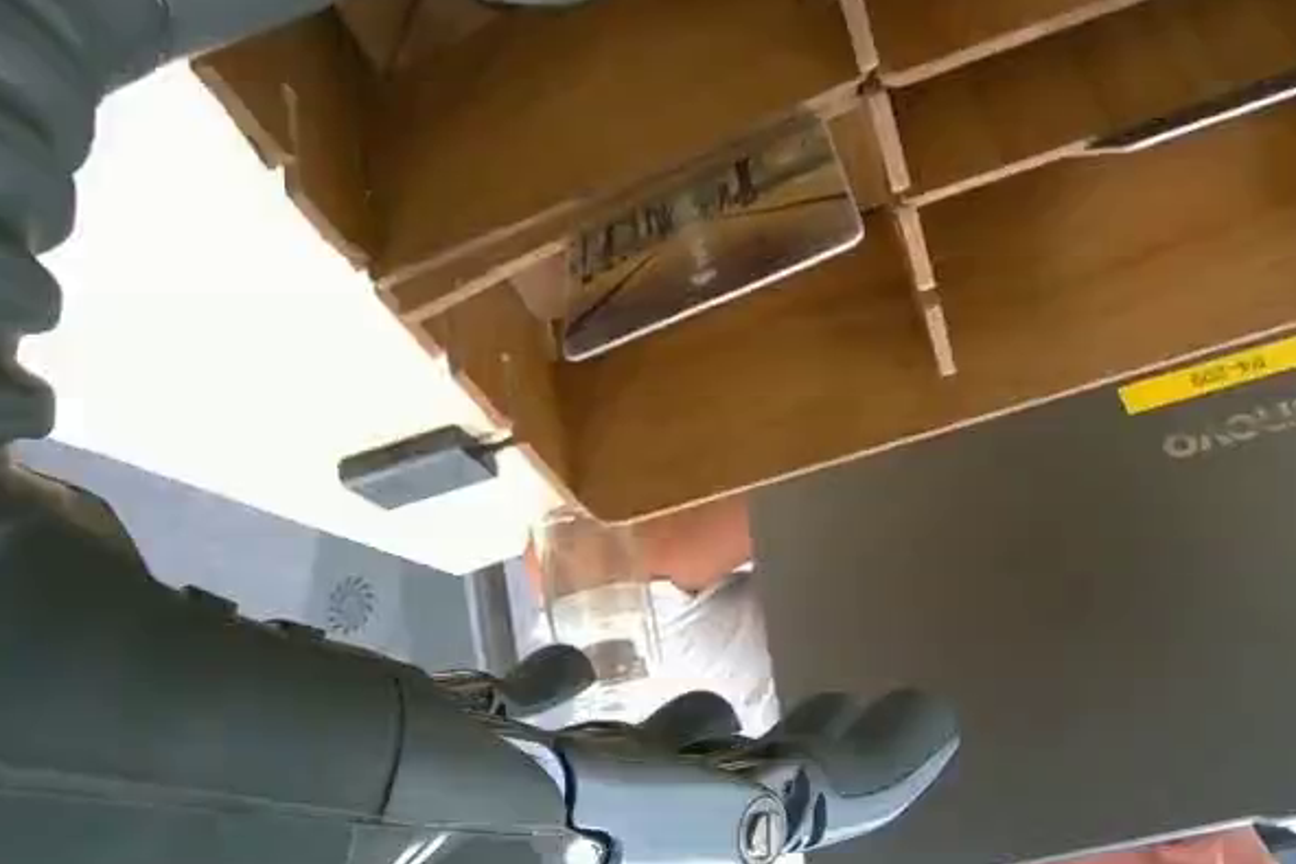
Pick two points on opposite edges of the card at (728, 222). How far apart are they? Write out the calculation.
Actual size: about 5.5 cm
Edges: (565, 292), (844, 174)
Size in the image = sqrt((844 - 565)^2 + (292 - 174)^2) = 303 px
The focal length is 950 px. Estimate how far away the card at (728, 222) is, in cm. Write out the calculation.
Distance from the camera = focal length * actual size / size in the image = 950 * 5.5 / 303 = 17.2 cm
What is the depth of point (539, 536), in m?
0.614
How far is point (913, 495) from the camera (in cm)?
34.8
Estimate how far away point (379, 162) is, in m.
0.201
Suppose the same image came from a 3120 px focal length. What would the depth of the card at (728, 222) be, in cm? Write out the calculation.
Distance from the camera = focal length * actual size / size in the image = 3120 * 5.5 / 303 = 56.6 cm
